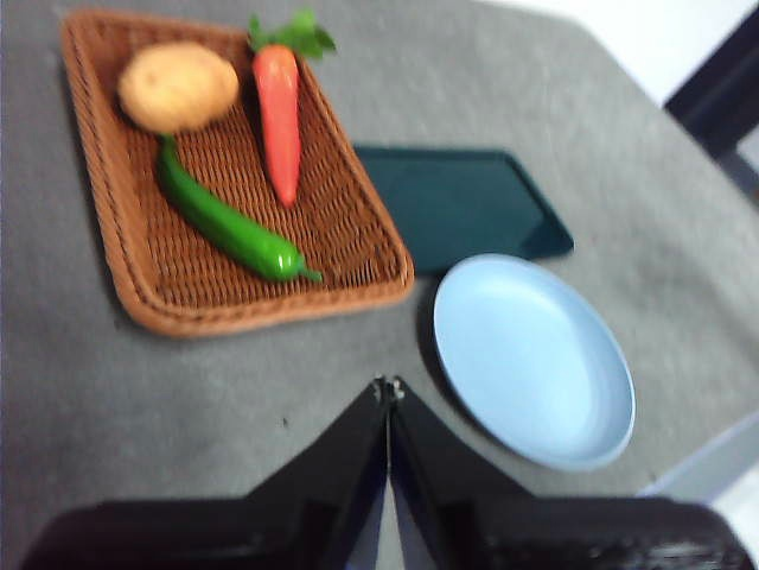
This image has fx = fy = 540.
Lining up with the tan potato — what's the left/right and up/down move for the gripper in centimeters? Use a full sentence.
In the plane perpendicular to the gripper's axis, the tool must move to align with the tan potato by 15.6 centimeters left and 7.0 centimeters up.
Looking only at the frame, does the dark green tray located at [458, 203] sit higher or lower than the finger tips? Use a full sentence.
The dark green tray located at [458, 203] is higher in the frame.
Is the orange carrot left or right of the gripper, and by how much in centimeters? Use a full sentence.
Laterally, the orange carrot lies away from the gripper tips by 9.1 centimeters left.
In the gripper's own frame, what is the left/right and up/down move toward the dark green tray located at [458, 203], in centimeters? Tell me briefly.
Shift 7.2 centimeters right and 4.3 centimeters down.
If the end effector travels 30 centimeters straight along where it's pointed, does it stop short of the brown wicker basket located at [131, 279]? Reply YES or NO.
NO
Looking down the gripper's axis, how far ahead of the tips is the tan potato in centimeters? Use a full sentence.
The approach-axis offset between the TCP and the tan potato is 31.1 centimeters.
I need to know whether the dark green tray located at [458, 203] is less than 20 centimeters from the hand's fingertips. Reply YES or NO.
NO
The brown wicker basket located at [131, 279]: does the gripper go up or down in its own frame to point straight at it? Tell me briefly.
It's down.
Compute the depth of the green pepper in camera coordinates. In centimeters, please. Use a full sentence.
Measured from the camera, the green pepper is 36.9 centimeters away.
